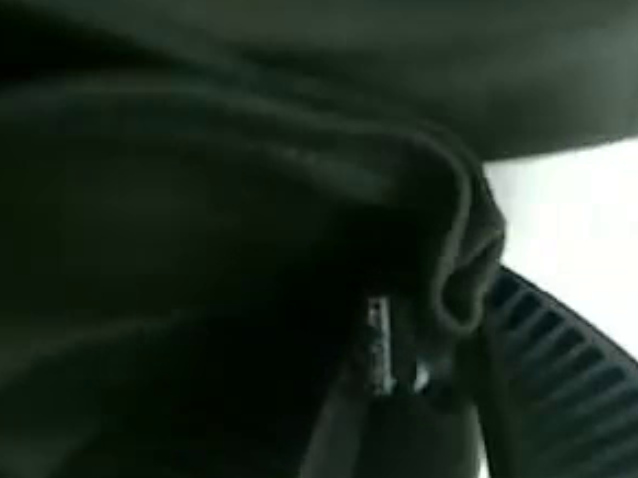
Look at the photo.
Say the depth of the spot at pixel (588, 176). [cm] Answer in JSON.
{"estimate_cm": 11.4}

Compute the depth of the spot at pixel (187, 389) in camera coordinates. [cm] Answer in JSON.
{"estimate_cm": 10.8}

How far does the spot at pixel (595, 371) lie from the point of view of this shot, in cm? Answer in JSON.
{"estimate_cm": 10.6}

Say whether the spot at pixel (623, 441) sits closer to the lens than the spot at pixel (487, 268) does. Answer in JSON.
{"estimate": true}

